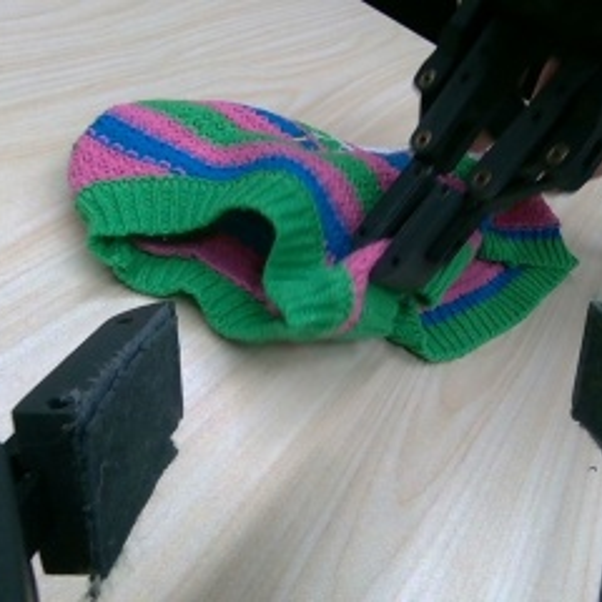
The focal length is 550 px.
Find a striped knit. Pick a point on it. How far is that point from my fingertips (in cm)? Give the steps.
Where the fingertips would meet: at (377, 337), depth ~ 11.4 cm
Striped knit: at (227, 194), depth ~ 18.6 cm
Ahead = object depth - fingertip depth = 18.6 - 11.4 = 7.2 cm
Right of the fingertips ~ -4.5 cm
Down from the fingertips ~ -4.4 cm
Straight-line distance = sqrt(ahead**2 + right**2 + down**2) = sqrt(7.2**2 + (-4.5)**2 + (-4.4)**2) = 9.6 cm
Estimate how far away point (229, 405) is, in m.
0.172
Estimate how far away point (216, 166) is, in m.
0.202
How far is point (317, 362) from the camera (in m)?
0.196
